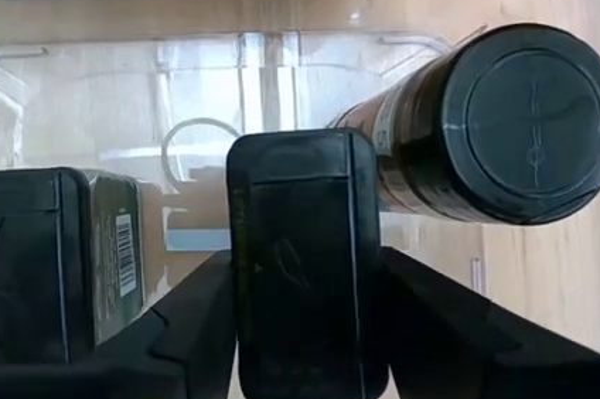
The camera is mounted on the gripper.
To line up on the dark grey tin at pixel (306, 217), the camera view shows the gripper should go up.
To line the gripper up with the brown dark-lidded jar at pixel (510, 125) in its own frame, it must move 3 centimetres up.
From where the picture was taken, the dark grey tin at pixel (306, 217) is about 10 centimetres away.
